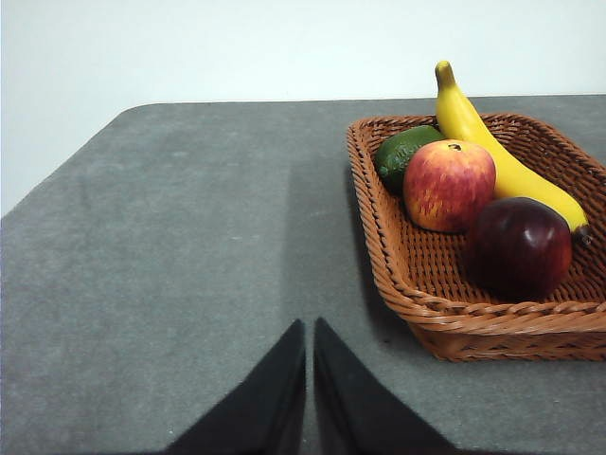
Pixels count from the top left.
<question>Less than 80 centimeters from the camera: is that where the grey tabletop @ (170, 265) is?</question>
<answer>Yes.</answer>
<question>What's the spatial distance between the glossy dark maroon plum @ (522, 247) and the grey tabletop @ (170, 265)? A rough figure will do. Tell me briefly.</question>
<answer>~25 centimeters</answer>
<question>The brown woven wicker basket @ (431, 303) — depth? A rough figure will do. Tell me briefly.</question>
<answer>It's 21 centimeters away.</answer>
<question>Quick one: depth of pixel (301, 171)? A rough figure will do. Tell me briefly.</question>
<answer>That's 48 centimeters.</answer>
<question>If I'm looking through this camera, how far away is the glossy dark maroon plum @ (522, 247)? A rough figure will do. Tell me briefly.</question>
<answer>Looks like 25 centimeters.</answer>
